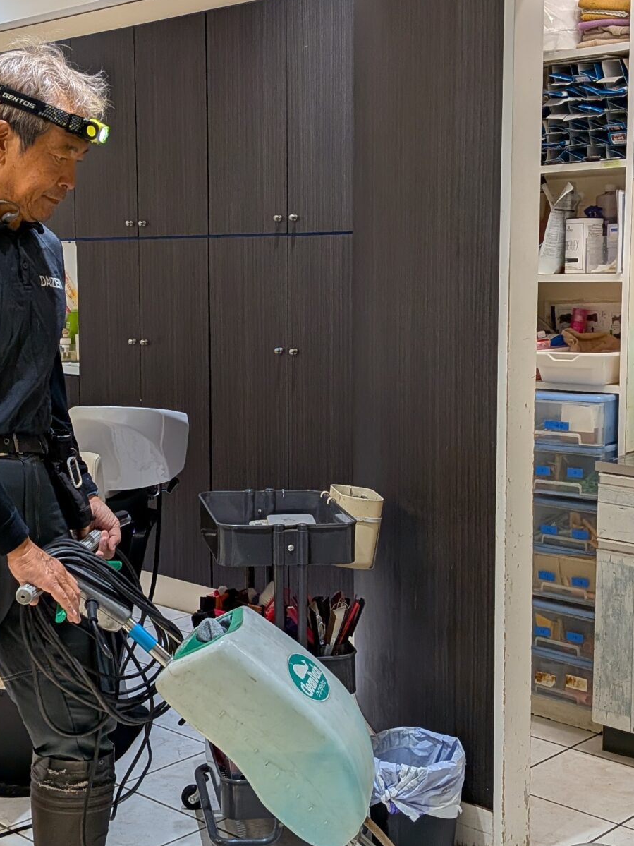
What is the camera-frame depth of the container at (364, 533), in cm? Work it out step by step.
Edges: (355, 485), (355, 569)
Real size across the view ≈ 18.5 cm
Size in pixels = 569 − 485 = 84 px
Focal length ≈ 1250 px
Distance = focal length × real size / size in pixels = 1250 × 18.5 / 84 = 275.3 cm
